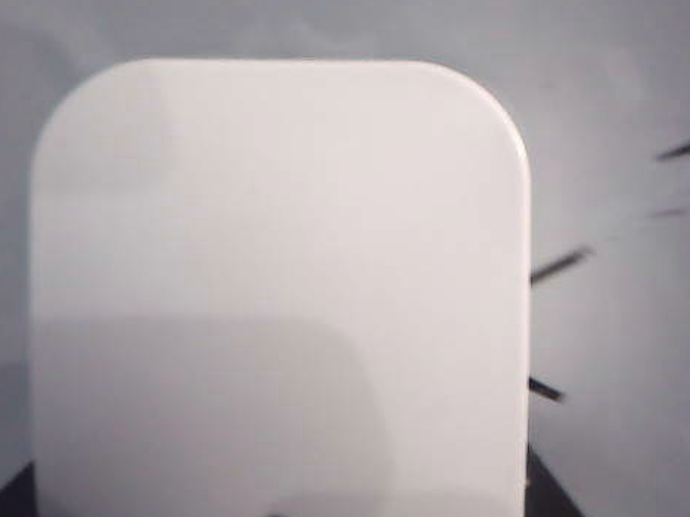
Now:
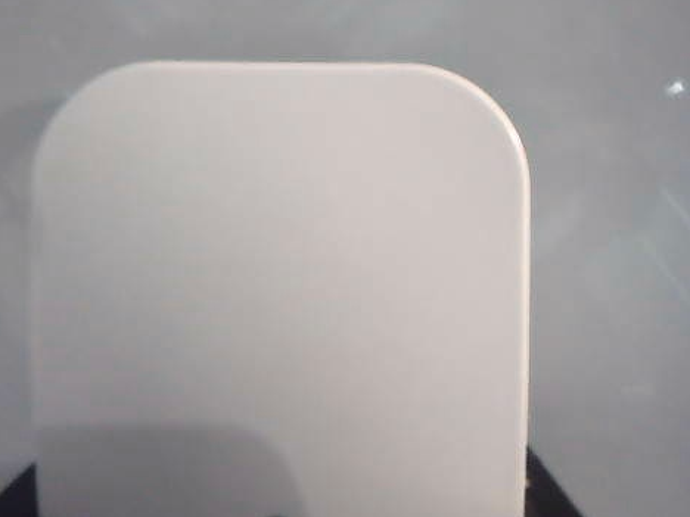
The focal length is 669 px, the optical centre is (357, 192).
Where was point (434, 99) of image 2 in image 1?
moved
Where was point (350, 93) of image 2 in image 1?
moved
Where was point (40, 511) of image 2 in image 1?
on the gripper
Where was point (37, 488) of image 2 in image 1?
on the gripper
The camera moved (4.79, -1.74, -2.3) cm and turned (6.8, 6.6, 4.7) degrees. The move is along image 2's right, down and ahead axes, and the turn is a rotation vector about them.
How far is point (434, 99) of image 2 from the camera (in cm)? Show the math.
Same point in image 1: it moved, so can't triangulate
Depth ~ 8.7 cm
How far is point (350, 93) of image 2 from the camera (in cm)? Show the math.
Same point in image 1: it moved, so can't triangulate
Depth ~ 8.7 cm
